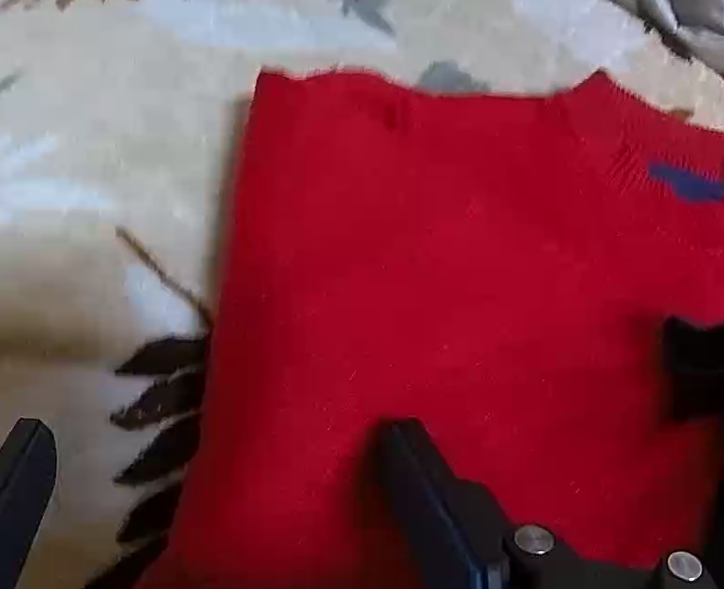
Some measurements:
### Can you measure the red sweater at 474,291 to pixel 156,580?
4.5 inches

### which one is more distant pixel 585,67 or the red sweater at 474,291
Pixel 585,67

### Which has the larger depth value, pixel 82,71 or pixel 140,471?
Pixel 82,71

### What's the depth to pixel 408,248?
6.5 inches

